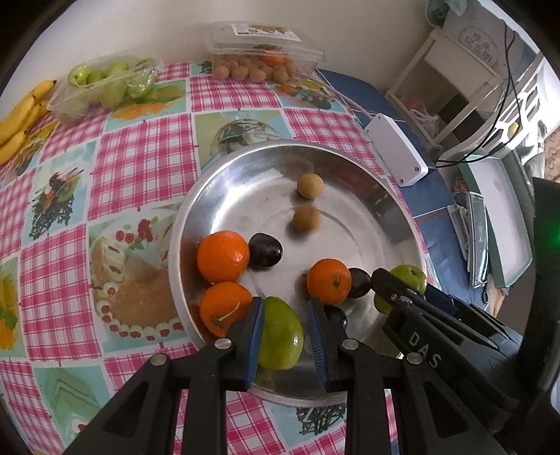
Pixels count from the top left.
> In the camera's frame, with x right, y down, z forward, what is the (x, y, z) position of the small brown kiwi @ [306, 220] in centimeters?
(2.0, -2.3, 18.6)
